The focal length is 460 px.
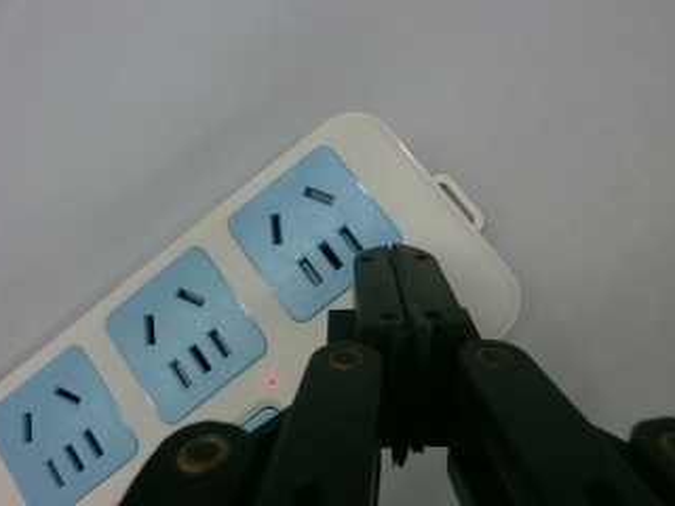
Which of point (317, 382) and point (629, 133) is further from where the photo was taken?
point (629, 133)

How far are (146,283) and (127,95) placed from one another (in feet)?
0.28

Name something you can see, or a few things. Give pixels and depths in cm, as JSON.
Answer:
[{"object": "white power strip", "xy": [169, 306], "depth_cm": 12.1}, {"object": "small red light", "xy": [273, 380], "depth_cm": 11.3}]

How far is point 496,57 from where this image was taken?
14.7cm

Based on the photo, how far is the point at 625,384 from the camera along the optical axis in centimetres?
12.6

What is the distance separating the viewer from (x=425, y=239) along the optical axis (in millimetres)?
112

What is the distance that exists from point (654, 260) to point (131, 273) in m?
0.17

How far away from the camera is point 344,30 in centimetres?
15.8

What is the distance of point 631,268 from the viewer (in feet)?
0.43

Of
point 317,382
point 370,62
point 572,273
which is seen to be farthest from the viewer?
point 370,62

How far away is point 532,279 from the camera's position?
135 millimetres

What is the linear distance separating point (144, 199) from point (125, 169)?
0.045 ft

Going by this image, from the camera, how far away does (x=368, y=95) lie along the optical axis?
153 mm

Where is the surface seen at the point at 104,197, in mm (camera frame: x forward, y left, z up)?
(164, 82, 20)

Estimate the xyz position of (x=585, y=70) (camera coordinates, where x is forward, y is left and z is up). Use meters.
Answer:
(0.141, -0.079, 0.058)

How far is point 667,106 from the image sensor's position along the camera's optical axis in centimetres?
13.5

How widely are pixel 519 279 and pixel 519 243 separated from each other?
0.036 feet
